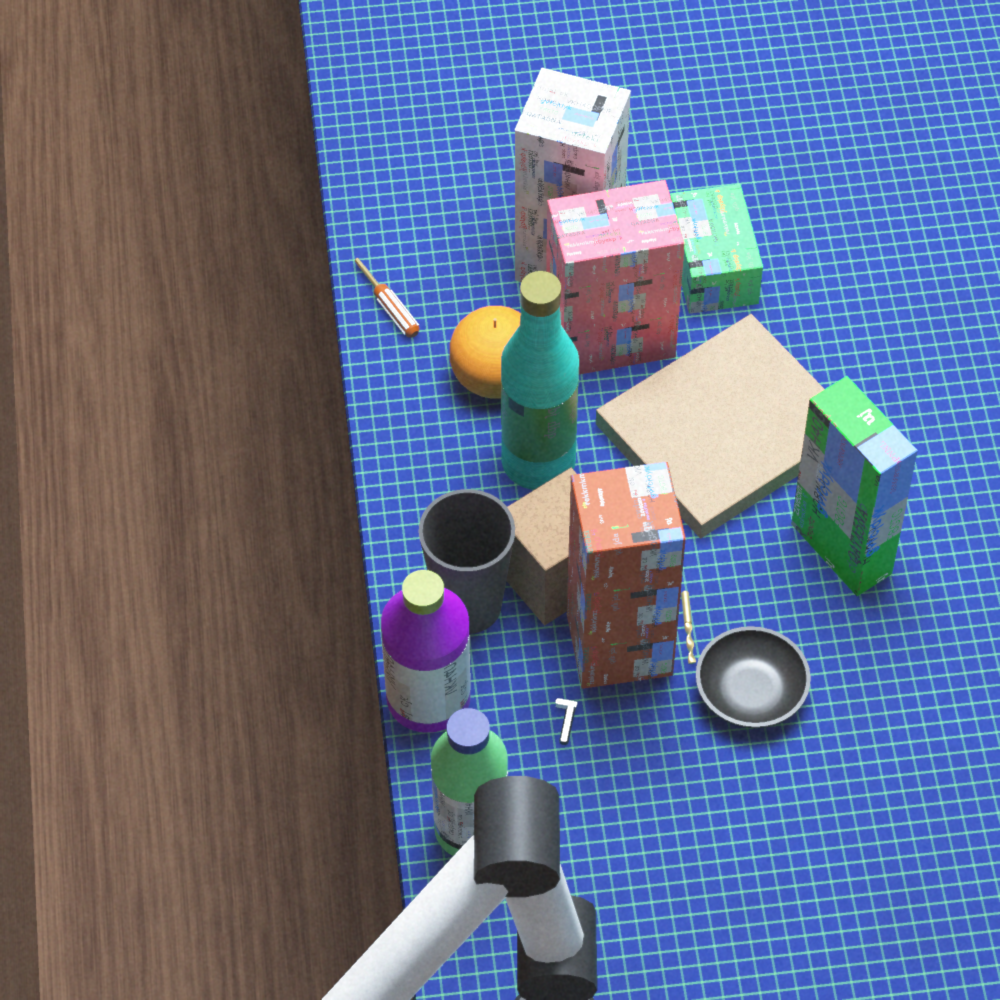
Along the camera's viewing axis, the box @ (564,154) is 233 cm out.
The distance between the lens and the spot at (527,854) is 181 cm.
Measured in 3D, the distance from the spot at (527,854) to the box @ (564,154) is 71 cm.
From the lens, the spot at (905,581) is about 233 cm away.
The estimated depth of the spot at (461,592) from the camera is 224 cm.
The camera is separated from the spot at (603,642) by 223 cm.
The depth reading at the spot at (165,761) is 309 cm.
